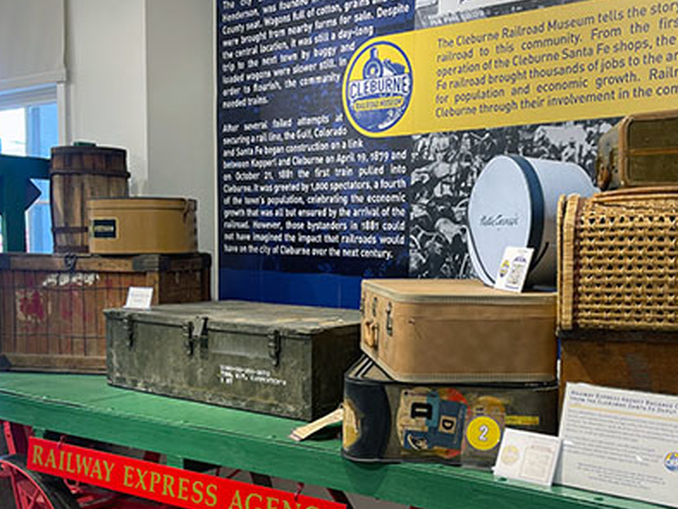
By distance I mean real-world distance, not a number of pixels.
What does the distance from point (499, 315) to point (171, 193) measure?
2.60 meters

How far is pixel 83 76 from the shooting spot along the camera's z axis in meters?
4.69

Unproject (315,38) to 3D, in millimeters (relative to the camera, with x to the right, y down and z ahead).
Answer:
(-102, -981, 4052)

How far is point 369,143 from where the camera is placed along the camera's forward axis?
382cm

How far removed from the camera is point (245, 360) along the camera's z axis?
9.10 feet

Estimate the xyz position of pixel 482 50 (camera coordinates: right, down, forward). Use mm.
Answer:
(561, -790, 3412)

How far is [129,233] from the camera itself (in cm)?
354

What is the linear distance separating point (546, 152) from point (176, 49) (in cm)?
206

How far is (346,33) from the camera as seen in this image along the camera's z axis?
3.91m

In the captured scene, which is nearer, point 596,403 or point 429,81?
point 596,403

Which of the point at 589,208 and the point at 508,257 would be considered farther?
the point at 508,257

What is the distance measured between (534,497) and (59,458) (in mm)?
1806

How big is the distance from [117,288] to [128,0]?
1.59 m

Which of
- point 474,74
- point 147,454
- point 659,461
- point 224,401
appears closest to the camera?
point 659,461

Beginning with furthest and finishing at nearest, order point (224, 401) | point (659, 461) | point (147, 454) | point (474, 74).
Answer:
point (147, 454)
point (474, 74)
point (224, 401)
point (659, 461)

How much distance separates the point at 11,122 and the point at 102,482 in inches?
144

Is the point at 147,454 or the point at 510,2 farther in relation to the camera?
the point at 147,454

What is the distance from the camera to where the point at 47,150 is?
18.3 ft

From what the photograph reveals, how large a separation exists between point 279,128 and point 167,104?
586mm

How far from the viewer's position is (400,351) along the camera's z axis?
82.7 inches

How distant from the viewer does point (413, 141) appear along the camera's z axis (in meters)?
3.64

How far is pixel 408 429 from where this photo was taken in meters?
2.09

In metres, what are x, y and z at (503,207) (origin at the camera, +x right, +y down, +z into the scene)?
(0.46, -0.13, 2.41)
